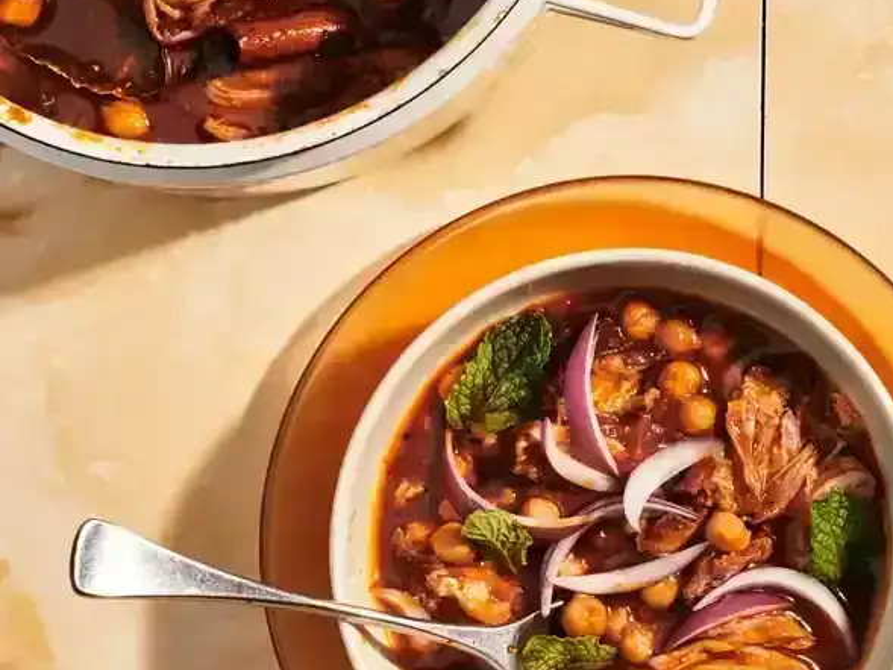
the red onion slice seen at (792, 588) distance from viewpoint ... 55.7 cm
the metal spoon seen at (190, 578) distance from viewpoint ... 54.3 cm
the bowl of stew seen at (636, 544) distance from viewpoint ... 56.4 cm
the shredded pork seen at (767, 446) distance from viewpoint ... 55.7 cm
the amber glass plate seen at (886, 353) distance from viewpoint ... 58.0 cm
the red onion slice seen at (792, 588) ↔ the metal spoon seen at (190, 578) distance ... 16.4 cm
